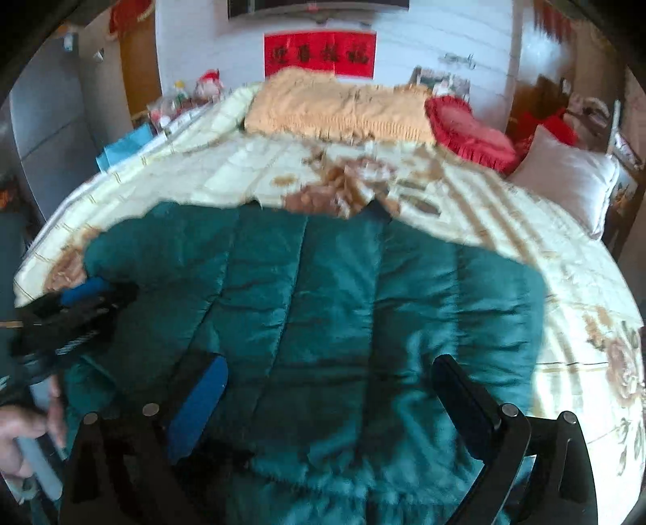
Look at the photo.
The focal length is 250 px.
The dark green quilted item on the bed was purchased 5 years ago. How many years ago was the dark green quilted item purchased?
The dark green quilted item was purchased 5 years ago.

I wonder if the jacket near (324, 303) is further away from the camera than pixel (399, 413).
Yes

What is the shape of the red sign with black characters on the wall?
Rectangular

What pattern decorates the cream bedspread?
Flowers and stripes

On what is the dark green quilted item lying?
The dark green quilted item is lying on the bed.

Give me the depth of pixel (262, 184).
About 372 mm

